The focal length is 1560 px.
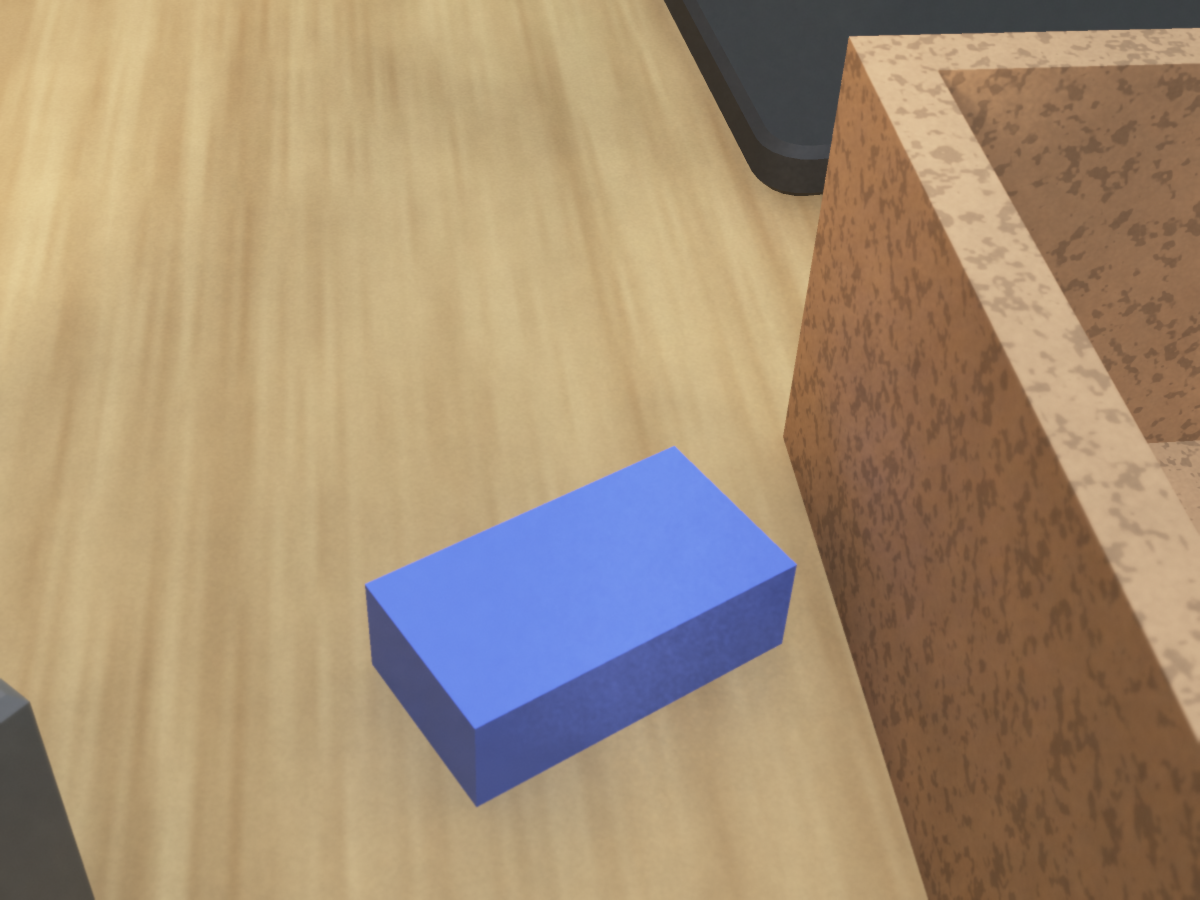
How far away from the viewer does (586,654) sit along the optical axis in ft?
0.682

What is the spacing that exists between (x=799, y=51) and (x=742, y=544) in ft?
0.514

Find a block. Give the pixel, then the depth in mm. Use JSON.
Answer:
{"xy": [576, 620], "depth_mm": 212}

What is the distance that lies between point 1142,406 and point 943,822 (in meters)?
0.096

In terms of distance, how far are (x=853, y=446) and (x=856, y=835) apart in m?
0.054

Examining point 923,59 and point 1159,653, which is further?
point 923,59

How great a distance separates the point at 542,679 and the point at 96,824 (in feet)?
0.203

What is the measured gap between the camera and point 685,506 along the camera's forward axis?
0.752ft

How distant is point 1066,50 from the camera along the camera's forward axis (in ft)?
0.708

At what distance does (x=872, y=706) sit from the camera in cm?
22.3

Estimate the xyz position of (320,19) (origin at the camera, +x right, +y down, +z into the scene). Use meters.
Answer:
(-0.066, -0.101, 0.368)

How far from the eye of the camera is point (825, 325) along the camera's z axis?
236 mm

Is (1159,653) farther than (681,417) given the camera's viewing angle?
No

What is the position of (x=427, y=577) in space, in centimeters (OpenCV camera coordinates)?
(-2.4, 1.8, 21.7)

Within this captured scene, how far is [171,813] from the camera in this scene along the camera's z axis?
0.680 feet

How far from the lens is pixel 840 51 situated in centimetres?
34.2

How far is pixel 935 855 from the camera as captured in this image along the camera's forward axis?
0.199 metres

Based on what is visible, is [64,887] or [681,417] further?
[681,417]
